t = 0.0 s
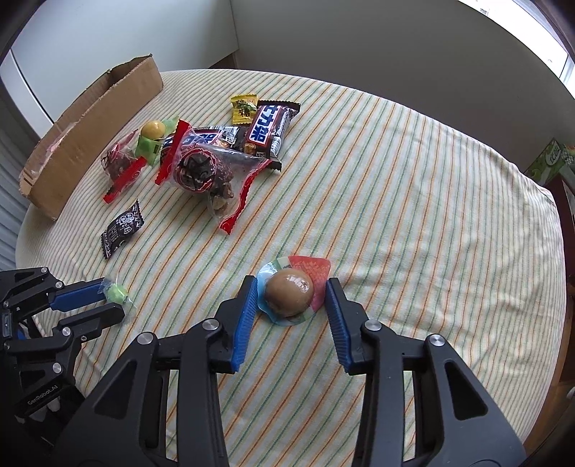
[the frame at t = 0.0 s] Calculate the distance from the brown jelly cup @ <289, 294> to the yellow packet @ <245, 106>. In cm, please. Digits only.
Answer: 18
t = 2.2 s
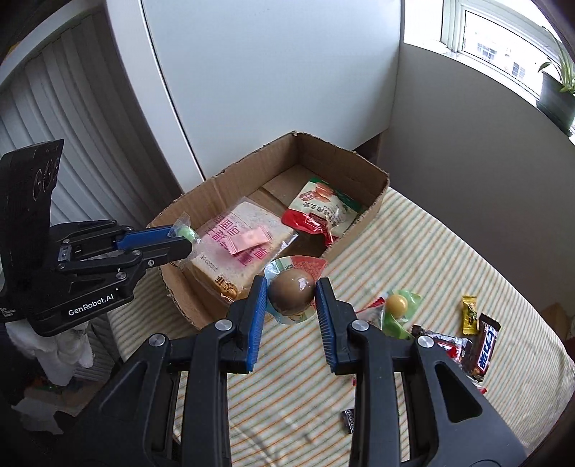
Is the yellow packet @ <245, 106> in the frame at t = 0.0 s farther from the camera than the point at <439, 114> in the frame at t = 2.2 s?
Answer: no
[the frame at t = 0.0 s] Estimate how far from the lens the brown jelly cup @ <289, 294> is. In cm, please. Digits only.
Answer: 11
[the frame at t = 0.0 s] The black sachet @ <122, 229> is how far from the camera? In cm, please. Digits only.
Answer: 14
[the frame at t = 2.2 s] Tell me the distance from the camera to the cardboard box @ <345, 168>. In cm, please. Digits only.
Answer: 29
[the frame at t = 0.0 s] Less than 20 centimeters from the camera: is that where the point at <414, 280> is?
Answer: yes
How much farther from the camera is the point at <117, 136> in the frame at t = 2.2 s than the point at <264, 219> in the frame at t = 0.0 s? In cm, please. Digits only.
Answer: 13
